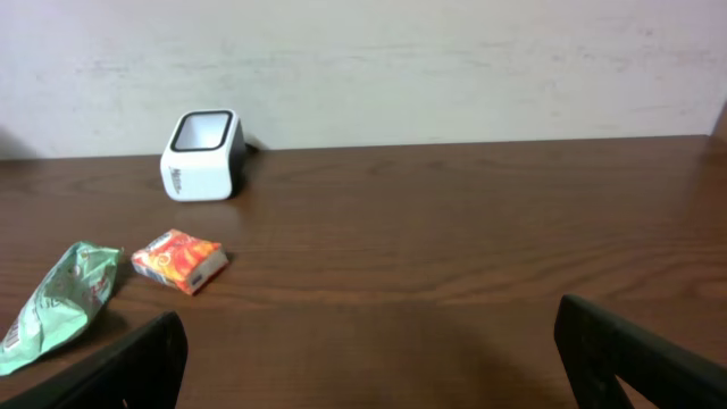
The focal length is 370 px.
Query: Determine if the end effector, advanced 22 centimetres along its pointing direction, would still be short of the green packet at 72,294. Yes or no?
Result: No
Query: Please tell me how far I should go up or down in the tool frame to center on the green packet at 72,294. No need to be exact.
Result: Shift 12 centimetres down.
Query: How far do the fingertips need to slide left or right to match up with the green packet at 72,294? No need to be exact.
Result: 23 centimetres to the left or so.
